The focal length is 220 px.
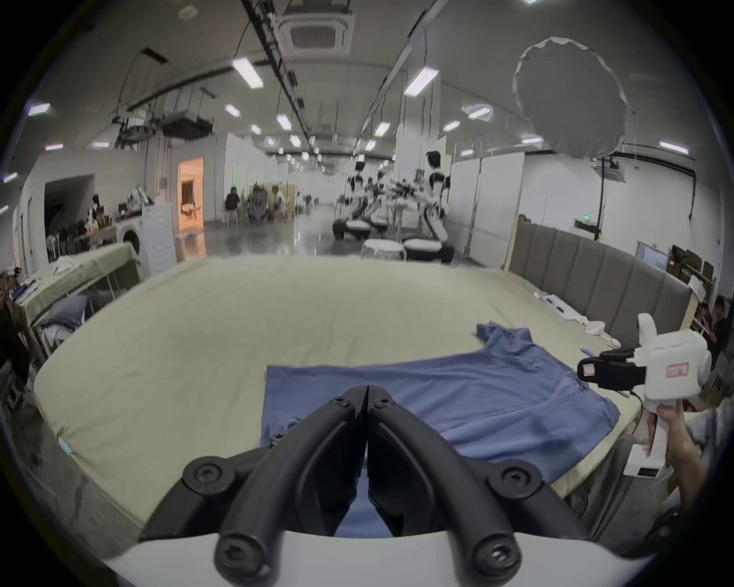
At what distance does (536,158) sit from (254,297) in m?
8.808

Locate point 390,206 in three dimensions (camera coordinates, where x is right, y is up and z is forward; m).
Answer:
(0.472, 1.836, 4.253)

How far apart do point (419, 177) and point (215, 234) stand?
18.475 feet

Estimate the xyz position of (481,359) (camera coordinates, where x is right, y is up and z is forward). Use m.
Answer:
(0.245, -0.140, 0.413)

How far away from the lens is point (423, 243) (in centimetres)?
262.4

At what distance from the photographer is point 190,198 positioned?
515.6 cm

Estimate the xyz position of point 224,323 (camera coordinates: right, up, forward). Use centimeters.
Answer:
(-35.2, -7.2, 45.9)

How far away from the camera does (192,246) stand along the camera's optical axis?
140.91 inches

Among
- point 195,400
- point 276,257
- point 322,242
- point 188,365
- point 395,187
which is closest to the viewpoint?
point 195,400

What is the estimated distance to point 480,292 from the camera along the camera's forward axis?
0.818 meters

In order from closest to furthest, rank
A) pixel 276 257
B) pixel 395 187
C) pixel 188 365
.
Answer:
pixel 188 365 → pixel 276 257 → pixel 395 187

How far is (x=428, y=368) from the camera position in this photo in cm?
38.4

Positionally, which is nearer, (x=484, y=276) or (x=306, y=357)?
(x=306, y=357)

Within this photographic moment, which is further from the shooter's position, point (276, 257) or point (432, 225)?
point (432, 225)

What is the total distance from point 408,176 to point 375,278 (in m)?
5.776

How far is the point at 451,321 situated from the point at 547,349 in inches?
12.06

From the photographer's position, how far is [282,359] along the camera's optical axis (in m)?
0.381

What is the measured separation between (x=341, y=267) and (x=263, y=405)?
72.9 centimetres

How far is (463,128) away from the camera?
588.3cm

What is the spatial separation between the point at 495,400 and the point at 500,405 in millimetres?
14

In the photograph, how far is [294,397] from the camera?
301 mm

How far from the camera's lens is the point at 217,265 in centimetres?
85.6

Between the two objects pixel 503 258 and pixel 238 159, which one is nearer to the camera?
pixel 503 258
